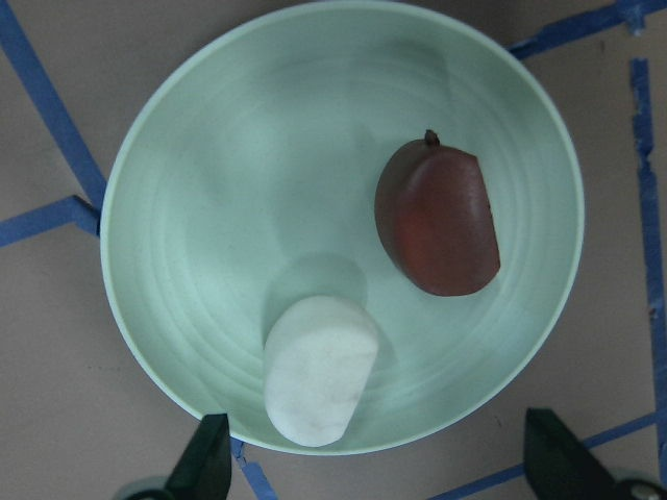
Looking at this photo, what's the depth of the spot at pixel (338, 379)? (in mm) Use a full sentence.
Measured from the camera, the spot at pixel (338, 379) is 200 mm away.
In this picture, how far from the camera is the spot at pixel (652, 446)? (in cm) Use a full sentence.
The camera is separated from the spot at pixel (652, 446) by 30.5 cm.
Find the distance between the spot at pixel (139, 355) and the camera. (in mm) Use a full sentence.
The estimated depth of the spot at pixel (139, 355) from the camera is 197 mm.
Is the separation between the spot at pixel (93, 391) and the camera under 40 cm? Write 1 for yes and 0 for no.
1
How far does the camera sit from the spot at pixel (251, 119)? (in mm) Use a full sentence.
Along the camera's viewing axis, the spot at pixel (251, 119) is 193 mm out.
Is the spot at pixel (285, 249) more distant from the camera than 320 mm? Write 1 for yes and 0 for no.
0
